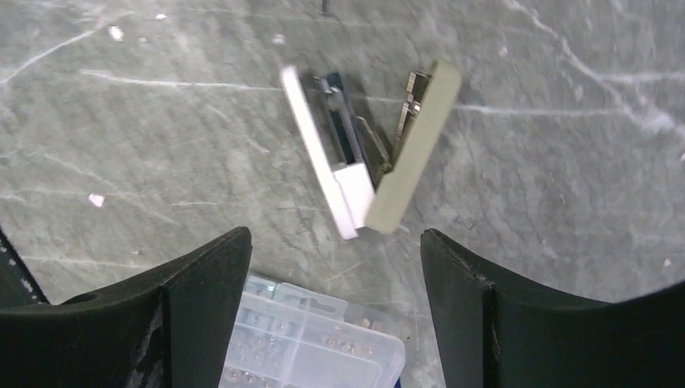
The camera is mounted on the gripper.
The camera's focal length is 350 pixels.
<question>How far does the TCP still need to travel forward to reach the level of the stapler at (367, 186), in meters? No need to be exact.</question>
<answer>For the fingertips to be even with the stapler at (367, 186), the arm must advance 0.05 meters.</answer>
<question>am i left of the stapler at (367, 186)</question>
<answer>yes</answer>
